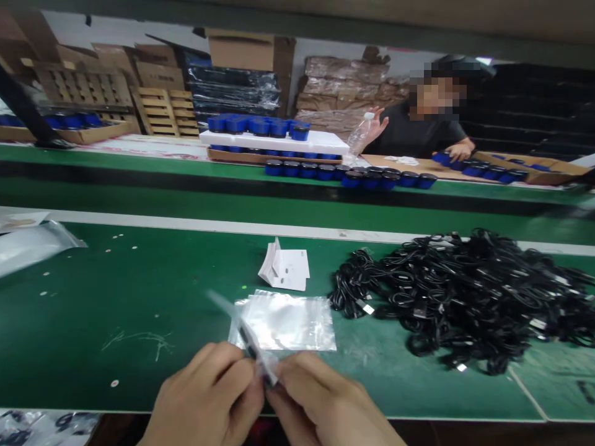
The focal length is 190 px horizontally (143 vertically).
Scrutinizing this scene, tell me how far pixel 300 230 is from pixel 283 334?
9.58 inches

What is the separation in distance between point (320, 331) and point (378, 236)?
0.921 feet

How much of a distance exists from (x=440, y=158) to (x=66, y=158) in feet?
4.456

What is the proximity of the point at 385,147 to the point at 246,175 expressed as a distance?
0.819m

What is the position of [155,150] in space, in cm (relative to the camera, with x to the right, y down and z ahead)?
(-54.7, -37.0, 70.4)

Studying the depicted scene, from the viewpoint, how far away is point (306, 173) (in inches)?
26.67

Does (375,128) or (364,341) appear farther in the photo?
(375,128)

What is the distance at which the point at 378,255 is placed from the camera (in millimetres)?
393

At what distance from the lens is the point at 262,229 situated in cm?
40.8

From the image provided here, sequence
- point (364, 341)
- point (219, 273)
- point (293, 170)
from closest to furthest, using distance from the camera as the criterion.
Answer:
point (364, 341) < point (219, 273) < point (293, 170)

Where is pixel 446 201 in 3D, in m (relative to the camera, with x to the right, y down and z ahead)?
(0.592, -0.113, 0.818)

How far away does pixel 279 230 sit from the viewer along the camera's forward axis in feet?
1.343

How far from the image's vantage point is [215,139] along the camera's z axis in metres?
0.657

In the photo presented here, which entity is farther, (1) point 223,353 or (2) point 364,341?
(2) point 364,341

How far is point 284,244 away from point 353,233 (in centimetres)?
16.5

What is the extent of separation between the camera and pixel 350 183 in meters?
0.664

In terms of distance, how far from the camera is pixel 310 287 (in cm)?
30.8

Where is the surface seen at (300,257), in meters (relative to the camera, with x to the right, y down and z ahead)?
(0.004, 0.083, 0.356)

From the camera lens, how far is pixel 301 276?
322mm

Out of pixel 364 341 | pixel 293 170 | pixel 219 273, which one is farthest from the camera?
pixel 293 170

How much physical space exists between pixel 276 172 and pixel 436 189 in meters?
0.602

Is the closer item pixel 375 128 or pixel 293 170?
pixel 293 170

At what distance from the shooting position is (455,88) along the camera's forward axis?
2.459 ft
